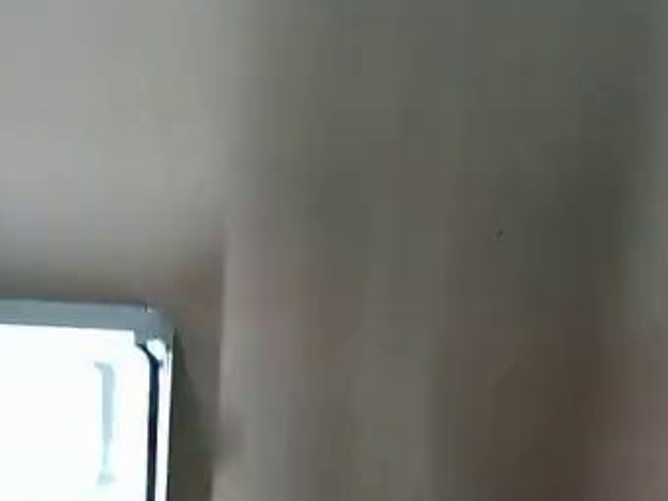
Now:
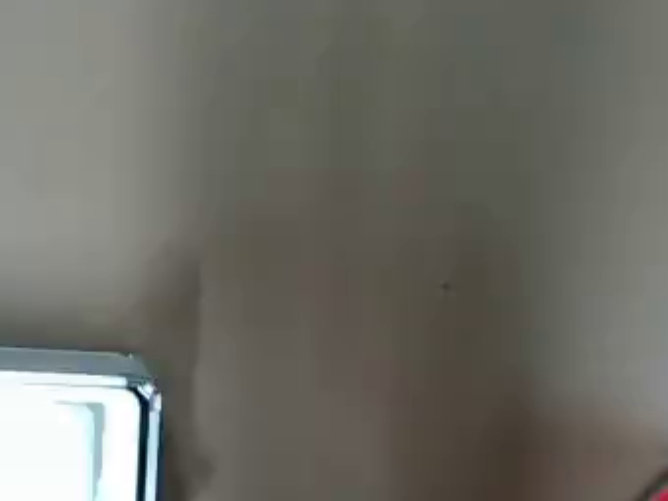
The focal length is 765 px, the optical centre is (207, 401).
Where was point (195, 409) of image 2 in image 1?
[223, 368]
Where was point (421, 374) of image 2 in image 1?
[472, 332]
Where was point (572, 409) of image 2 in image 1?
[644, 373]
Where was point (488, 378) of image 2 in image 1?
[548, 337]
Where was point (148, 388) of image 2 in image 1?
[158, 345]
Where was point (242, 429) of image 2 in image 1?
[273, 390]
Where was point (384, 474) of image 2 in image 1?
[428, 441]
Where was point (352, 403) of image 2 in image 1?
[395, 364]
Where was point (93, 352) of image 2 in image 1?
[111, 306]
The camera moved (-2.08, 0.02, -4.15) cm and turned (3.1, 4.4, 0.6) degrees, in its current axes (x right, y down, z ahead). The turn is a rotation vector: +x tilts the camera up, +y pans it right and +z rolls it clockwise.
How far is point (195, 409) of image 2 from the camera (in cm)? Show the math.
Same point in image 1: (223, 368)
Lens distortion: small
Without the rotation = (223, 368) rotated by (-3.1, -4.4, -0.6) degrees = (164, 410)
Disparity in x = 164 - 195 = -31 px
Pixels from centre = 164 - 207 = -43 px
Depth = (focal length * move right - pixels from centre * move ahead) / disparity = (765 * (-2.08) - (-43) * (-4.15)) / (-31) = (-1591.2 - 178.45) / (-31) = -1769.65 / (-31) = 57.1 cm
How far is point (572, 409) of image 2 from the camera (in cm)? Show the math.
Same point in image 1: (644, 373)
Lens distortion: small
Without the rotation = (644, 373) rotated by (-3.1, -4.4, -0.6) degrees = (569, 411)
Disparity in x = 569 - 572 = -3 px, too small to triangulate
Depth by eye ~ 59.8 cm
